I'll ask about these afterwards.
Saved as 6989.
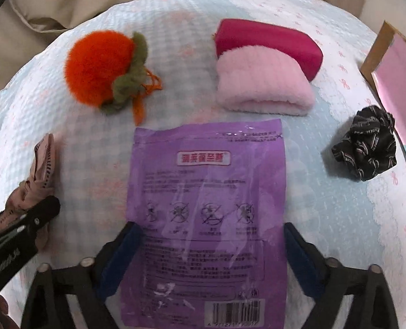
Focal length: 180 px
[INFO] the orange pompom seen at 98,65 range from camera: 0.103 m
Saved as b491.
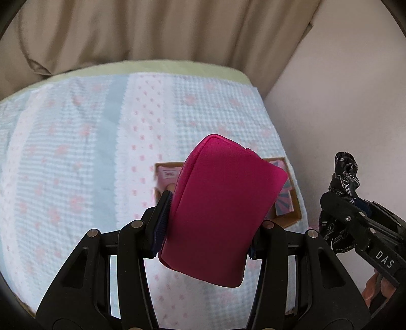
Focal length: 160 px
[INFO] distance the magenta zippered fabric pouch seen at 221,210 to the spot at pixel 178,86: 0.613 m
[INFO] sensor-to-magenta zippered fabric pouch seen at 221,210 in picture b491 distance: 0.094 m
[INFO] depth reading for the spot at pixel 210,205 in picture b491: 0.097 m
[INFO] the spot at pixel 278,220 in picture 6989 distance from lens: 0.103 m
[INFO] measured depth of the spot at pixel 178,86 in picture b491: 0.597 m
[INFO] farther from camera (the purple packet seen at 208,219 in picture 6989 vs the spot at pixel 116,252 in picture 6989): the purple packet seen at 208,219 in picture 6989
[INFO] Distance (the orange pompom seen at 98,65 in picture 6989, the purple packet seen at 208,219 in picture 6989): 0.139 m
